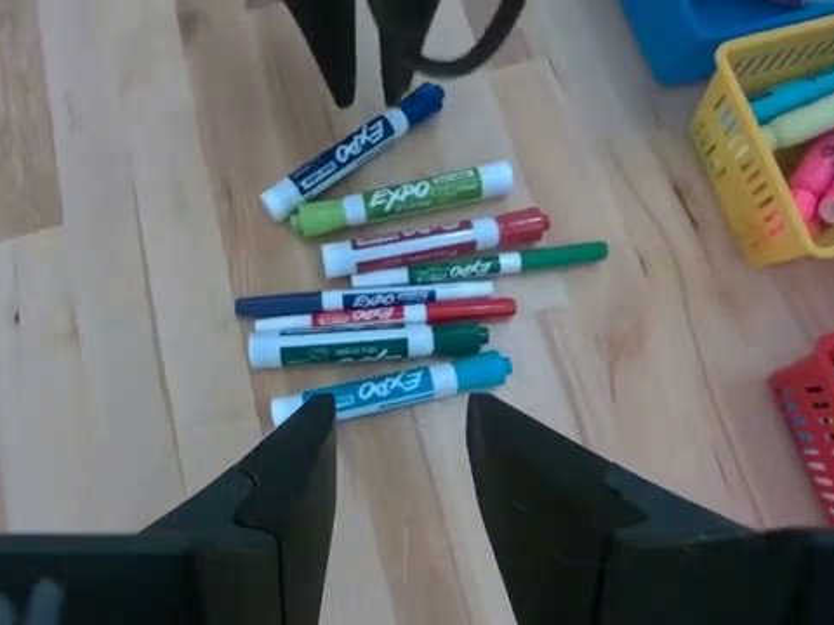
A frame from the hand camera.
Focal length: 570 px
To put the green-capped marker near (541, 259) on the opposite side of the blue dry-erase marker near (329, 167) in the camera's view, should it be moved right or left?
Answer: left
If this photo were flipped top to bottom, would the blue dry-erase marker near (329, 167) appear to the right or left of the green-capped marker near (541, 259)?
Answer: left
The yellow bin near (768, 58) should sit in the middle of the final image. Adding canvas is not allowed, only trimming: which side, left or right?
Answer: left
